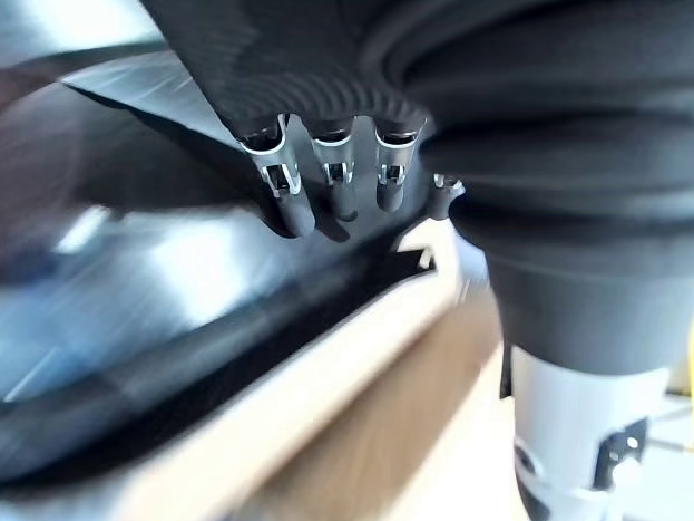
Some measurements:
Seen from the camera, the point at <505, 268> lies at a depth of 62 mm.
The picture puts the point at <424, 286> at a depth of 157 mm.
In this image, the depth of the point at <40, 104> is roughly 88 mm.
